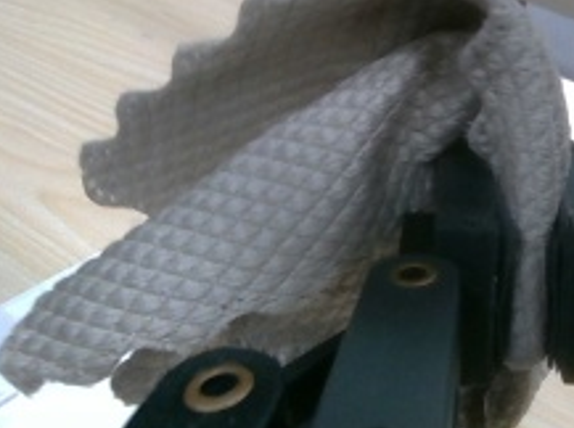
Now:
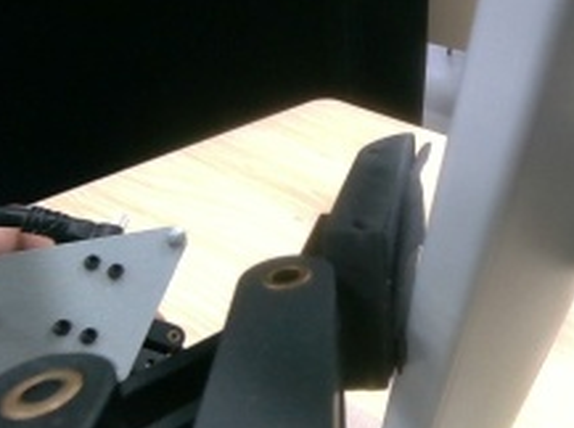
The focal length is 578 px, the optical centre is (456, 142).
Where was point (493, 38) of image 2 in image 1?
moved
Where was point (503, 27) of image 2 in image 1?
moved
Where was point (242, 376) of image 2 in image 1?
on the gripper
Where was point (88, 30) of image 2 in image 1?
out of view
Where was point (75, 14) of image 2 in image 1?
out of view
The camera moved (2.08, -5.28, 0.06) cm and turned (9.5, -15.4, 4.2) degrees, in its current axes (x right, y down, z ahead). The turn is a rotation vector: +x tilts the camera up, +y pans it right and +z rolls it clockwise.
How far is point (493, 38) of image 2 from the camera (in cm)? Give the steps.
In image 1: it moved, so can't triangulate
Estimated depth: about 5.5 cm
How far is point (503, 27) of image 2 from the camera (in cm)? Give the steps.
In image 1: it moved, so can't triangulate
Estimated depth: about 5.4 cm
